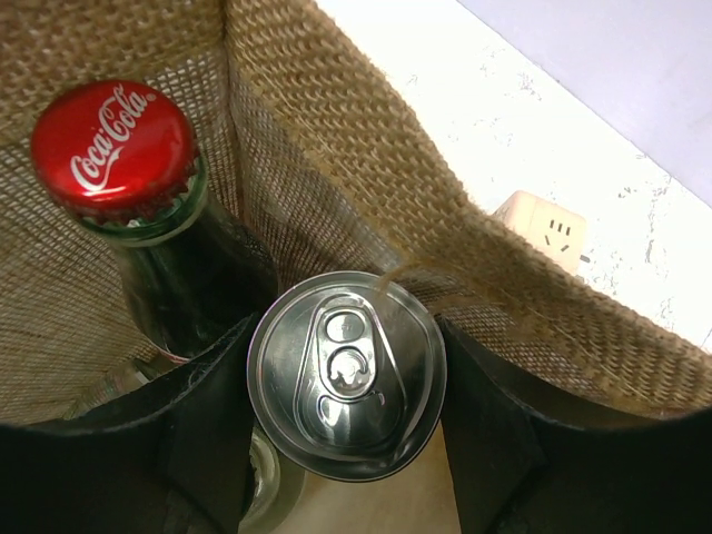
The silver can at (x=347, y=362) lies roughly 36 mm from the fingertips.
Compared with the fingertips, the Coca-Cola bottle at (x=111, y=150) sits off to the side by 42 mm left.
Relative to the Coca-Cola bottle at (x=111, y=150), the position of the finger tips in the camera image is lower.
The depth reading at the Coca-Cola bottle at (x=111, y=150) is 78 mm.
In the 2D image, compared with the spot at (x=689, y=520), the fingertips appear higher.
